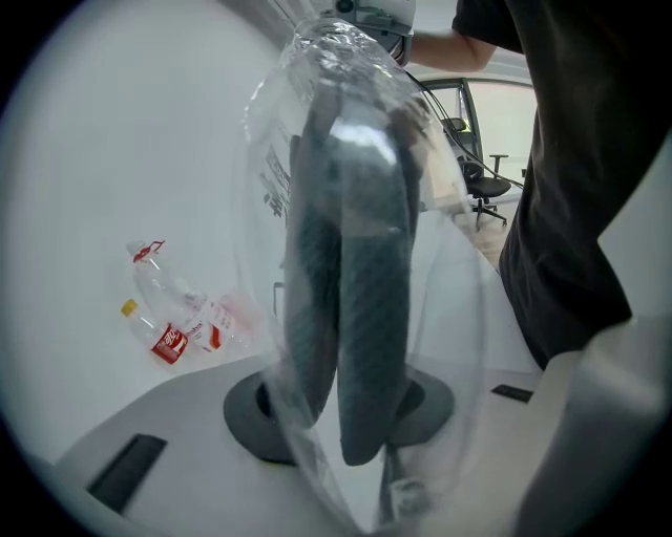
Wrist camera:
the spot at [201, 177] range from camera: 30.5 centimetres
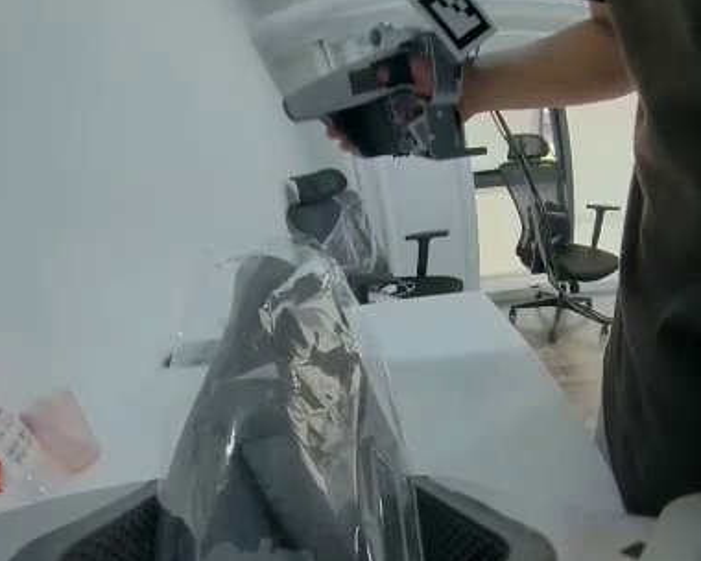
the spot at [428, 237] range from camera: 163.6 centimetres
